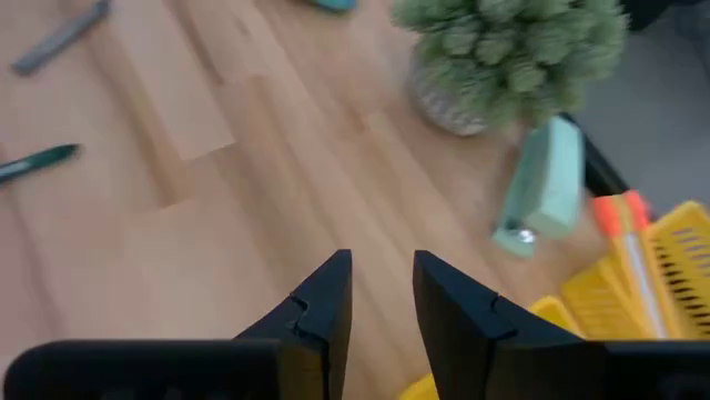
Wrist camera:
Q: Judging by the image, which way, down or up, should the orange pencil at [621, 222] go to reach the grey pen at [61, 40]?
A: up
Q: Looking at the image, are the gripper's fingertips to the left or to the right of the grey pen at [61, 40]?
A: right
Q: Gripper needs clearance from the orange pencil at [621, 222]. Right or left?
A: left
